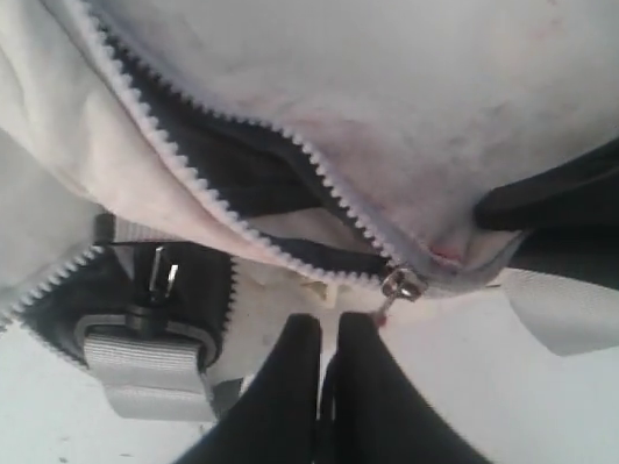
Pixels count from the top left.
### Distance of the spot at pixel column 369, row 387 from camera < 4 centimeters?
No

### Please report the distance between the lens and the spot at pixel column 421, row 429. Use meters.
The camera is 0.078 meters from the spot at pixel column 421, row 429.

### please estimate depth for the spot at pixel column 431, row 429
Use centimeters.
The depth is 7.8 centimeters.

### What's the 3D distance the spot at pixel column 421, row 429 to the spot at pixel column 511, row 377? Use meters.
Close to 0.227 meters.

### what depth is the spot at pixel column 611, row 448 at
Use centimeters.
Roughly 29.4 centimeters.

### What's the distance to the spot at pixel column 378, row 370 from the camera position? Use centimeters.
About 9.3 centimeters.

